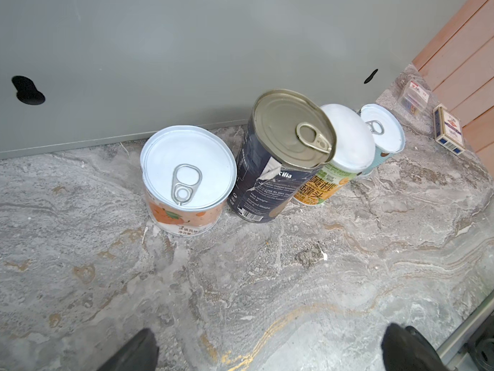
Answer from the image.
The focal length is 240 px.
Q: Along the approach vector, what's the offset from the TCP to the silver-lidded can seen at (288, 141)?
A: For the fingertips to be even with the silver-lidded can seen at (288, 141), the arm must advance 12.3 cm.
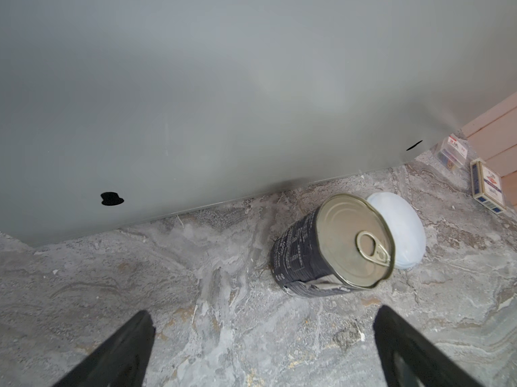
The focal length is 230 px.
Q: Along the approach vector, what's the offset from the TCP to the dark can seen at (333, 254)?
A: For the fingertips to be even with the dark can seen at (333, 254), the arm must advance 7.0 cm.
